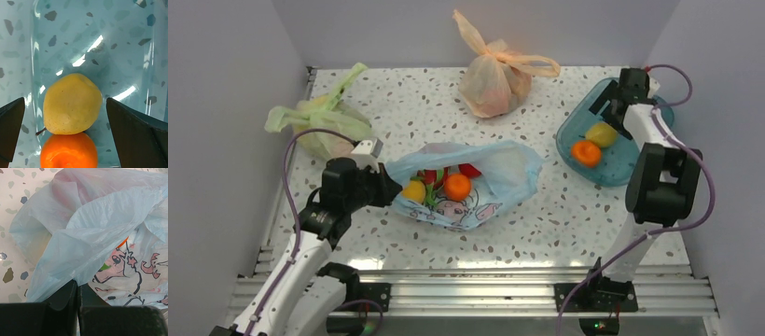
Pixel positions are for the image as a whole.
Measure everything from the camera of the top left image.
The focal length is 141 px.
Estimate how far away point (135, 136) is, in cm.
8.6
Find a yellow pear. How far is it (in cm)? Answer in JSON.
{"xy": [70, 103], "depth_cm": 16.1}
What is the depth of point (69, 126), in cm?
16.7
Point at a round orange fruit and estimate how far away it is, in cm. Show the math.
Pixel: (69, 154)
Endpoints: (41, 150), (96, 150)
Size in pixels = 96 - 41 = 55 px
True size ≈ 7.9 cm
Distance from the camera = focal length · true size / size in pixels = 141 · 7.9 / 55 = 20.3 cm
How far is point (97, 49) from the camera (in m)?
0.214
